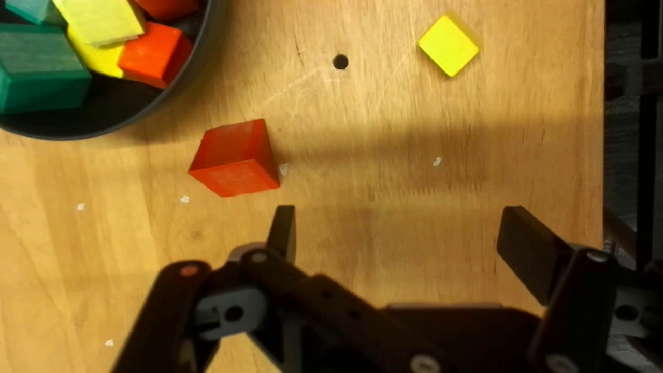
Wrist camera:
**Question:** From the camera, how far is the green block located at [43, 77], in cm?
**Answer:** 19.5 cm, roughly.

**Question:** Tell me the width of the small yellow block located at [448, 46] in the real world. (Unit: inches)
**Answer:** Approximately 1.1 in.

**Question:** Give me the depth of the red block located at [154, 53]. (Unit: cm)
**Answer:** 21.7 cm or so.

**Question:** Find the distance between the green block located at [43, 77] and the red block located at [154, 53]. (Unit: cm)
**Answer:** ~5.5 cm

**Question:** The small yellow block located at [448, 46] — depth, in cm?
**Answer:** About 20.7 cm.

